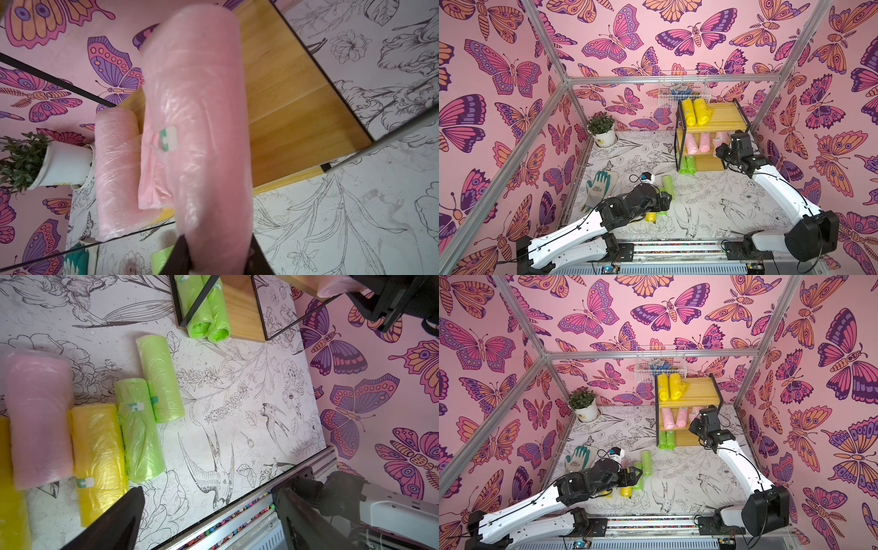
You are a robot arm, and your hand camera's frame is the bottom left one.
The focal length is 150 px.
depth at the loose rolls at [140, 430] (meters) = 0.21
